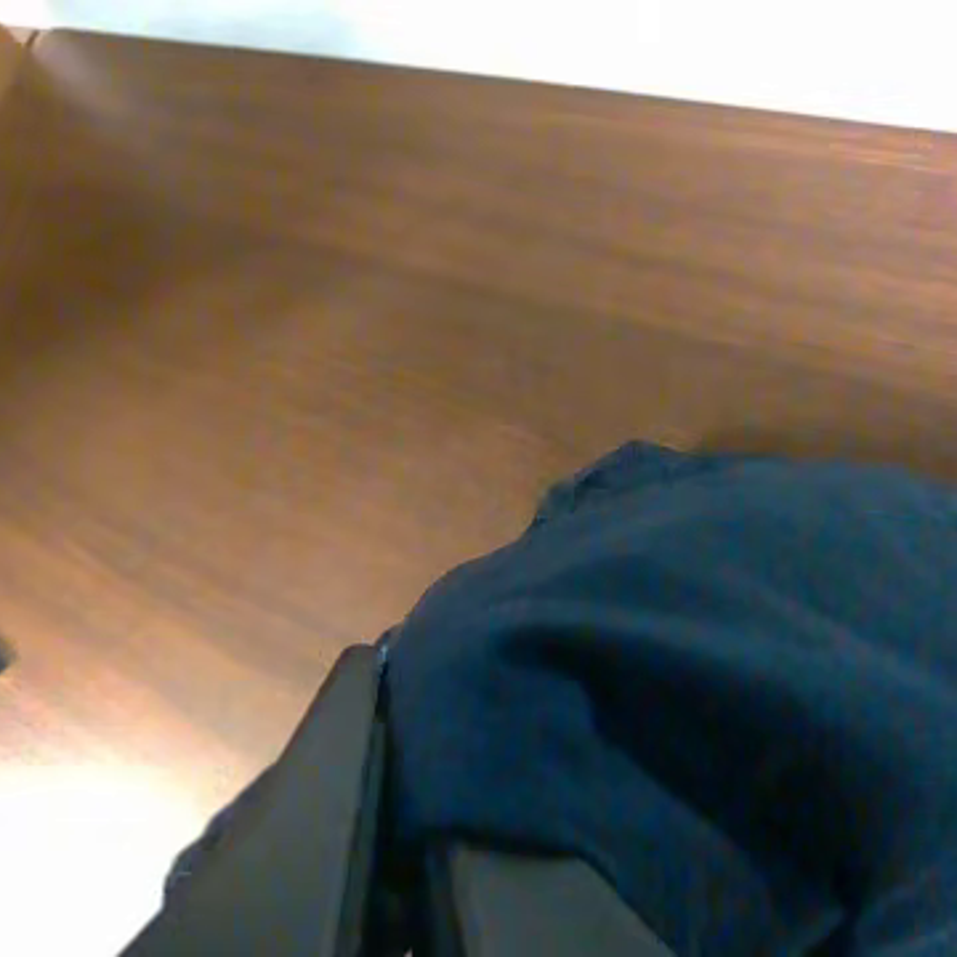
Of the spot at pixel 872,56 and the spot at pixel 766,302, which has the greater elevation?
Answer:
the spot at pixel 872,56
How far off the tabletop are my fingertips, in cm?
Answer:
36.5 centimetres
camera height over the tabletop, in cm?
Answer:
45.8 centimetres
